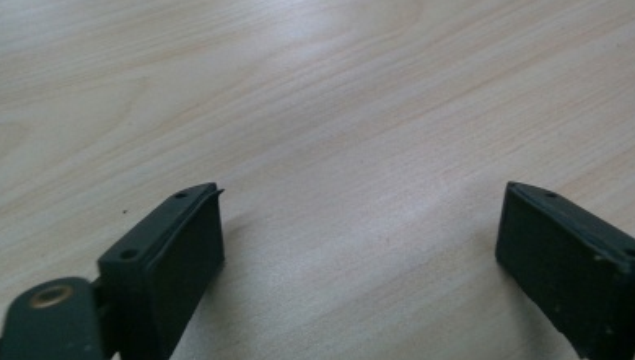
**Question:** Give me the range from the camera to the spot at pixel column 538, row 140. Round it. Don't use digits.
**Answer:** thirteen centimetres

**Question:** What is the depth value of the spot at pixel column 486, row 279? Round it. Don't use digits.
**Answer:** ten centimetres

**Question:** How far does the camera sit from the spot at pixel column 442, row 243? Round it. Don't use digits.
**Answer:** eleven centimetres

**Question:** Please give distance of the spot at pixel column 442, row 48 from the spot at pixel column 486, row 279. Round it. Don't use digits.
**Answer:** ten centimetres

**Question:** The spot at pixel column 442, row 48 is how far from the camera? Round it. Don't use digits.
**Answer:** fifteen centimetres

